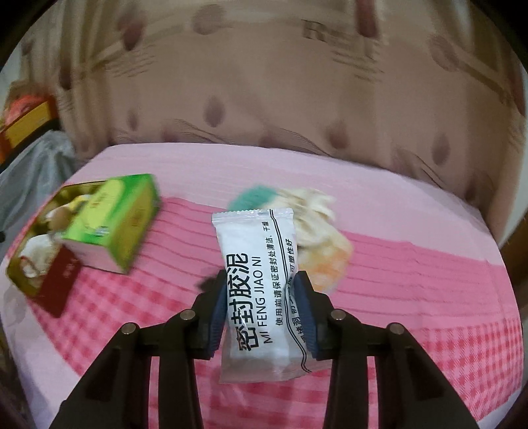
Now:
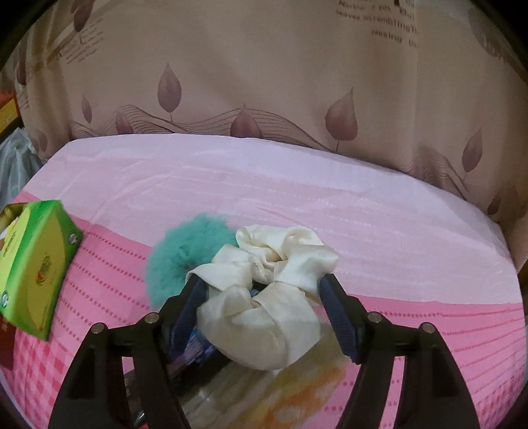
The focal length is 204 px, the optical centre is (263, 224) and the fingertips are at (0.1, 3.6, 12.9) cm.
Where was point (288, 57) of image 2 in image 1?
[300, 91]
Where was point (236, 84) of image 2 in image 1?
[264, 110]
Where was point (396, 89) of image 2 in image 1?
[373, 110]
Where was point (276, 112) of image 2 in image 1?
[292, 130]
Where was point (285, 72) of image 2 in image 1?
[298, 102]
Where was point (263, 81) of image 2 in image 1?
[283, 108]
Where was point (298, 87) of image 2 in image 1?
[307, 112]
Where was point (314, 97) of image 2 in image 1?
[319, 118]
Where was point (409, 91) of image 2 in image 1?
[381, 111]
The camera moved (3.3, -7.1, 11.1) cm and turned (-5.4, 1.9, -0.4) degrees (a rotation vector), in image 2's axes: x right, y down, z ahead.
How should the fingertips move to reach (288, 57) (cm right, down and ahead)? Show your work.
Same point in image 1: (300, 91)
Lens distortion: too large to triangulate
Estimated depth: about 18.9 cm
Right of the camera: about 3.2 cm
Down from the camera: about -20.8 cm
From the fingertips = (right, down, depth) - fingertips = (3.2, -20.8, 18.9) - (0.1, 3.6, 12.9) = (3.1, -24.4, 6.0) cm
Would closing now pinch that exact spot? no
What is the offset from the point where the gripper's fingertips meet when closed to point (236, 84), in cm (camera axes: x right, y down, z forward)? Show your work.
Same point in image 1: (264, 110)
Lens distortion: too large to triangulate
Estimated depth: about 23.6 cm
Right of the camera: about -3.8 cm
Down from the camera: about -19.6 cm
From the fingertips = (right, down, depth) - fingertips = (-3.8, -19.6, 23.6) - (0.1, 3.6, 12.9) = (-3.9, -23.2, 10.7) cm
Would closing now pinch that exact spot? no
